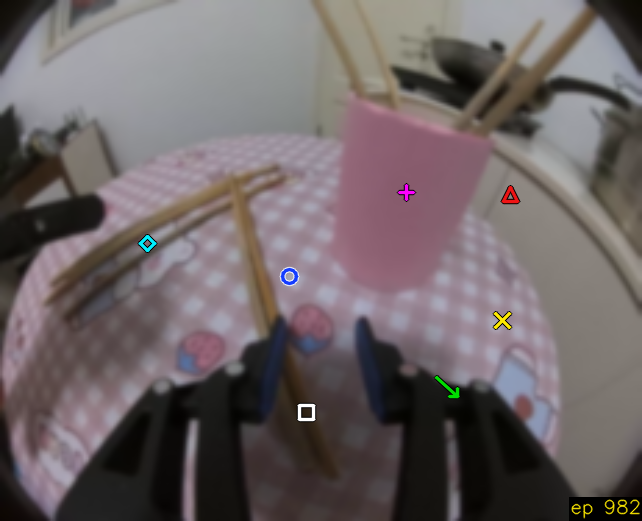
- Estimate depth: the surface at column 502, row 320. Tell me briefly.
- Looks like 14.1 centimetres.
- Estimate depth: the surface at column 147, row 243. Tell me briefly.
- Around 17.6 centimetres.
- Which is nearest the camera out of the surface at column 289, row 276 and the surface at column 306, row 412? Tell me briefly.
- Pretty sure it's the surface at column 306, row 412.
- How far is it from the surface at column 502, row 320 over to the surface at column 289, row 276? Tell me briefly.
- roughly 15.8 centimetres
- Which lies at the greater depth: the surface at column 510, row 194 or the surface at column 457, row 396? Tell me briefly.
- The farther one is the surface at column 510, row 194.
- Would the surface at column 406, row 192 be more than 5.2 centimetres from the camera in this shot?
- yes
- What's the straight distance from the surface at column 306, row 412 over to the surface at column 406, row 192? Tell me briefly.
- Close to 11.3 centimetres.
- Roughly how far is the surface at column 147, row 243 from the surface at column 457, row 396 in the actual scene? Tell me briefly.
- I get 23.2 centimetres.
